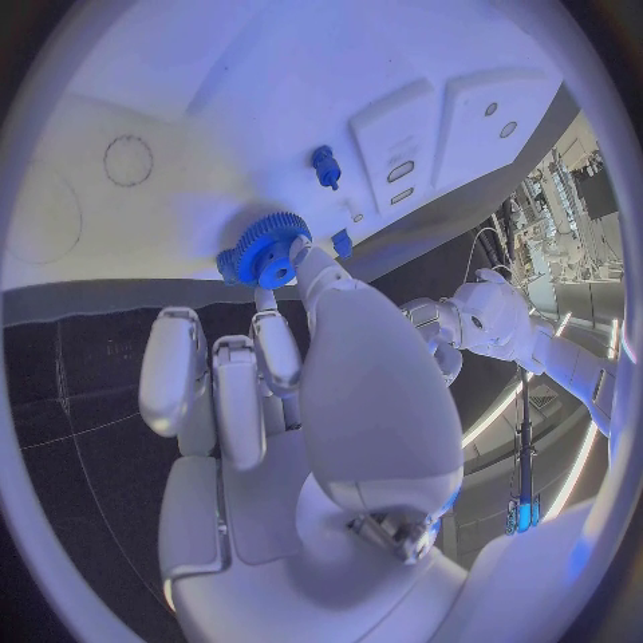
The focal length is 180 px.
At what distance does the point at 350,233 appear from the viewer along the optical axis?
213 mm

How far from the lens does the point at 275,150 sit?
0.080 m

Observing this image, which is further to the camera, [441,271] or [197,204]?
[441,271]

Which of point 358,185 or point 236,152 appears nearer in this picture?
point 236,152

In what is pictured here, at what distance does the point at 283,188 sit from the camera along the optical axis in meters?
0.108

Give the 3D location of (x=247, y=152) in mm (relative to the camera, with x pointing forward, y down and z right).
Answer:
(73, -69, -34)

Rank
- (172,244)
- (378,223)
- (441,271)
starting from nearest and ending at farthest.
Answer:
(172,244)
(378,223)
(441,271)

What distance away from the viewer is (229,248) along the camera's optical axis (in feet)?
0.459

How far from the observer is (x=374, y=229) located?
0.745 ft

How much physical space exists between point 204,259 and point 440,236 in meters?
0.513

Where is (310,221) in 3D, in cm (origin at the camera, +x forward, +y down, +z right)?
(15.7, -7.3, -0.4)

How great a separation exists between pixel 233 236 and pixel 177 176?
0.066 m

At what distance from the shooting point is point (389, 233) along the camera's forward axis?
0.858 feet

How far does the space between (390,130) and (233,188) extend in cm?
9.8

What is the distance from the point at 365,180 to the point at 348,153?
0.114 ft

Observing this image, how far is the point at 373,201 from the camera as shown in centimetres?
16.1

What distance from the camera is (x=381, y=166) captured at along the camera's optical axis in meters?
0.108

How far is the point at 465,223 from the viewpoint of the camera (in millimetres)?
354

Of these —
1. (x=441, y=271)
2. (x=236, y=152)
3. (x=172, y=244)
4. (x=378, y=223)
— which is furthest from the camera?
(x=441, y=271)

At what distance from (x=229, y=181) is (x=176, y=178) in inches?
1.18

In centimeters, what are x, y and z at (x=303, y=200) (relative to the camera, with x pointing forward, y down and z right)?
(12.8, -7.4, -0.9)

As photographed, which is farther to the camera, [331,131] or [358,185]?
[358,185]

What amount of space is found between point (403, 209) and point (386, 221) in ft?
0.096
